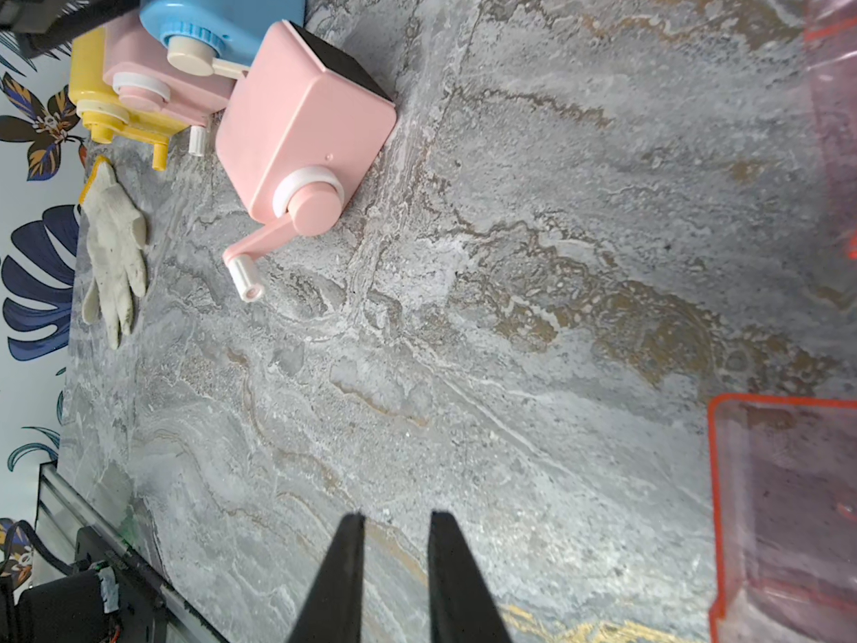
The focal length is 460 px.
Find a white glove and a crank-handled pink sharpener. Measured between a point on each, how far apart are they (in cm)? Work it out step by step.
White glove: at (113, 245), depth ≈ 48.5 cm
Crank-handled pink sharpener: at (304, 124), depth ≈ 20.8 cm
Gap in the image plane ≈ 26.0 cm
Depth gap = 48.5 - 20.8 = 27.7 cm
Straight-line distance = √(gap in the image plane² + depth gap²) = √(26.0² + 27.7²) = 38.0 cm
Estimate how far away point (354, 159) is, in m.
0.23
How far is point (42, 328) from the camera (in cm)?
62.2
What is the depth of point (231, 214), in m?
0.34
